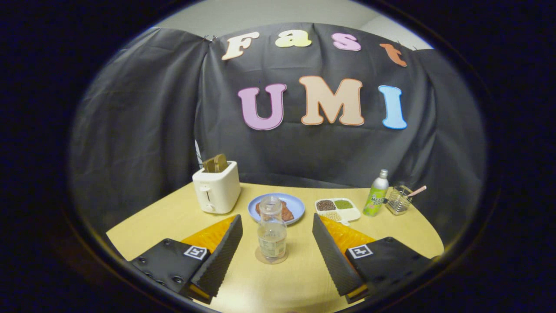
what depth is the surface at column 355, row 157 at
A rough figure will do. 680 mm.
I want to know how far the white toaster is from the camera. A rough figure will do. 425 mm.
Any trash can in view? No.
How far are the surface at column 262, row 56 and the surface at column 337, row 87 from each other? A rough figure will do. 484 mm.
